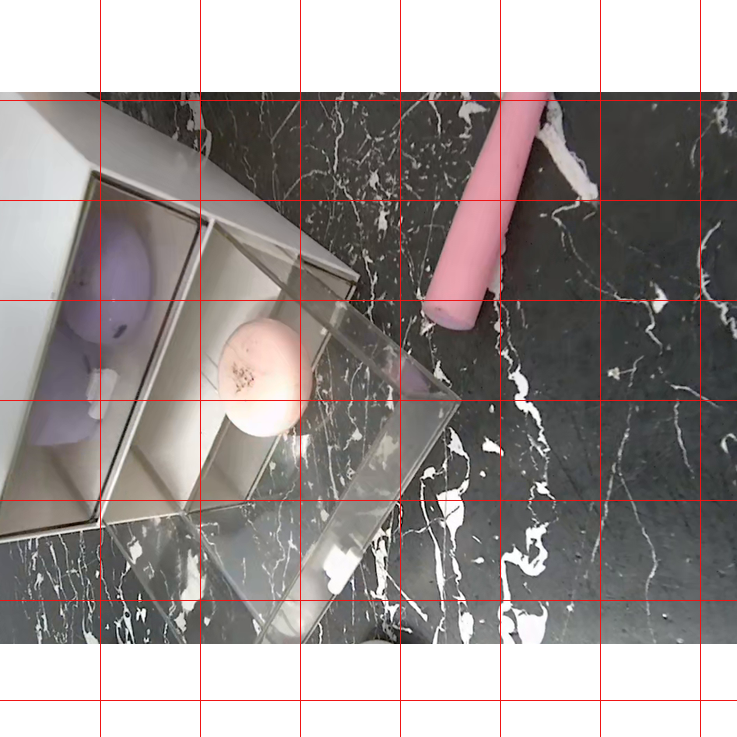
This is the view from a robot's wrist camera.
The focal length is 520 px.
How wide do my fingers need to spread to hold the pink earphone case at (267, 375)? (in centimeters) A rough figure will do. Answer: That'd be about 4 centimetres.
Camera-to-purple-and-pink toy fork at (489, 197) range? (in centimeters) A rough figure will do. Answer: Roughly 23 centimetres.
